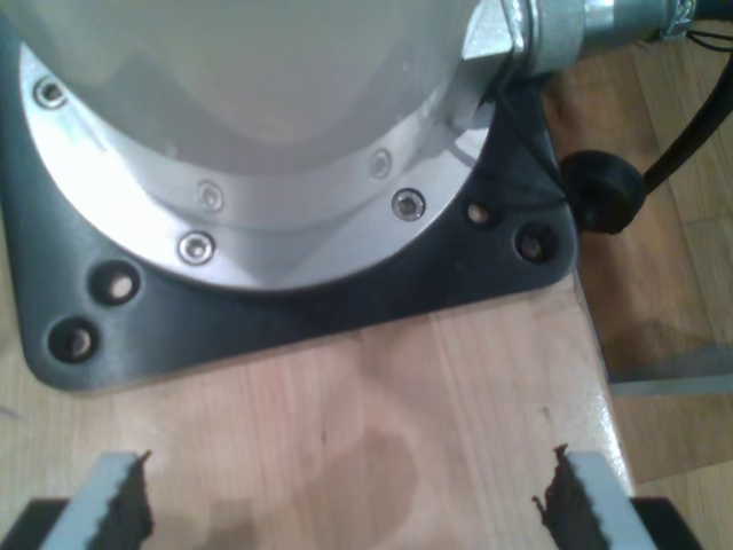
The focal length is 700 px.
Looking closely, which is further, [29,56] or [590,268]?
[590,268]

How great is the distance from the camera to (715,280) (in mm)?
1025

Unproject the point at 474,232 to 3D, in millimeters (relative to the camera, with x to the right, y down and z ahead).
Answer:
(27, -12, 179)

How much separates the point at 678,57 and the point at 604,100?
13.7cm

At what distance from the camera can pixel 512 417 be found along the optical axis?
0.19 m

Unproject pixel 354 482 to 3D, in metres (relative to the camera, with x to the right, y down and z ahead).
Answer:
(-0.004, 0.054, 0.186)

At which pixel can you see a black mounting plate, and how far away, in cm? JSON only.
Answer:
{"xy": [288, 311], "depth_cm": 16.8}

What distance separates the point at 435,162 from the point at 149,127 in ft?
0.20

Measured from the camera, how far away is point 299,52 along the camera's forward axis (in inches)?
2.78

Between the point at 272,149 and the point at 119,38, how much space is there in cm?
2.9

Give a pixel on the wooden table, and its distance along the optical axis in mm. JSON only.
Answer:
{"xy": [378, 435], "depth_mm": 188}

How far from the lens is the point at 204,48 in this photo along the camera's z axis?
6.8 centimetres

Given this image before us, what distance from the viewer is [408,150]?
0.12 meters

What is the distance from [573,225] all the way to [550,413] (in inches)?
2.09

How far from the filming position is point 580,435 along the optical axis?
0.19m

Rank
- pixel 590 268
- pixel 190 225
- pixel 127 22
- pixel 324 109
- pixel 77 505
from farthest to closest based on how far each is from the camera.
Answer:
pixel 590 268 > pixel 190 225 > pixel 77 505 > pixel 324 109 > pixel 127 22

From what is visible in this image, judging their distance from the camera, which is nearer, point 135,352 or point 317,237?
point 317,237

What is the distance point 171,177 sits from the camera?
4.20 inches

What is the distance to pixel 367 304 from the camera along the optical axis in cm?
17.1
